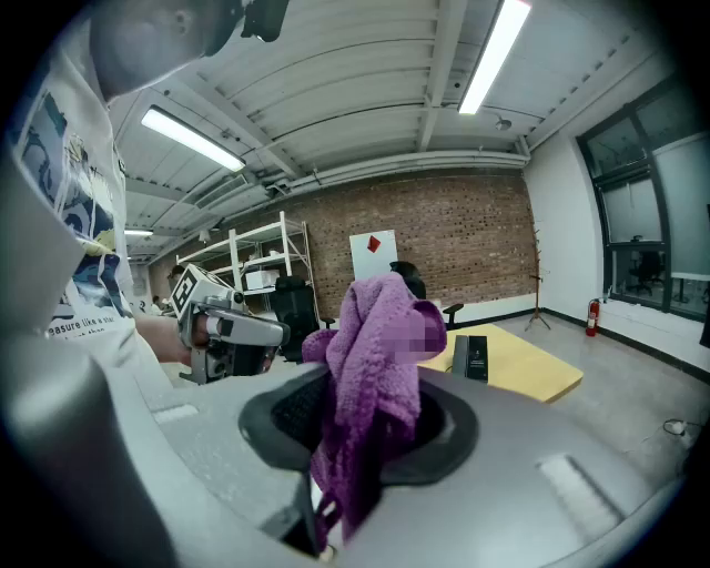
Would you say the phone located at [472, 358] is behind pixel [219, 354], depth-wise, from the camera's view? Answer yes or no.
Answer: yes
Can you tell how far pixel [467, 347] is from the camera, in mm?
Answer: 503 millimetres
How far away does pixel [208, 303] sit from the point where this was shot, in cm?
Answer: 15.2 centimetres
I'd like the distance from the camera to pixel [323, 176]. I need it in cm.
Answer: 208.3 centimetres
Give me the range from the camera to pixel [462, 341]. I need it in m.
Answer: 0.537 metres
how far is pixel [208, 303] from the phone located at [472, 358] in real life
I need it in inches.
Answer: 26.3 inches
